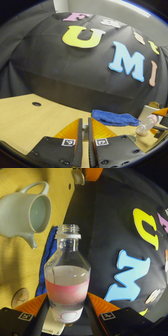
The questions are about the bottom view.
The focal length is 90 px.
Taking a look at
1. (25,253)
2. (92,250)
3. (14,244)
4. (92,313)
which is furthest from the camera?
(92,250)

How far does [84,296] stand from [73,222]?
0.444 meters

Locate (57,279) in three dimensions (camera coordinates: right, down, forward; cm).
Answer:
(-2.4, 3.0, 7.5)

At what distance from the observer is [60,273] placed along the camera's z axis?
0.076 m

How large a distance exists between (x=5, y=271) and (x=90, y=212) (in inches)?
20.30

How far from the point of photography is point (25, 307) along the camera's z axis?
0.060 m

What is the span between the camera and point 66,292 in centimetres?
7.6

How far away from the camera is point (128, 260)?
1.461 ft

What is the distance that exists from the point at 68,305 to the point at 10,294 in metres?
0.195

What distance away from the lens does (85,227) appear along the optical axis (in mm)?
448

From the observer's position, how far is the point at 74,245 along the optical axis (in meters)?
0.090

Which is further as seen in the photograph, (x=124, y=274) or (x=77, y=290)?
(x=124, y=274)

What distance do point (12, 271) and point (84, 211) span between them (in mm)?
495

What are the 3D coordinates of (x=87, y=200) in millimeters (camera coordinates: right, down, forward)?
(43, -386, 467)

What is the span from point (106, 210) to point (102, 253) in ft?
1.030

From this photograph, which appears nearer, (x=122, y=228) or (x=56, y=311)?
(x=56, y=311)

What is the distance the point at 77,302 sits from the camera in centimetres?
8.6

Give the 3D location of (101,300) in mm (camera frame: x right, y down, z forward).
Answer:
(28, 74, 98)

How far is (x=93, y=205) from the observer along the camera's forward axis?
46.6 centimetres

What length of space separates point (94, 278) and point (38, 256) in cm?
30.8

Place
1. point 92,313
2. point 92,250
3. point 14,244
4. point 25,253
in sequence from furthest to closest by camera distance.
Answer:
point 92,250 > point 25,253 > point 14,244 > point 92,313

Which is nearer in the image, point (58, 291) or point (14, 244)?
point (58, 291)

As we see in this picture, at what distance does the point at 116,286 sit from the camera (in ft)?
1.428
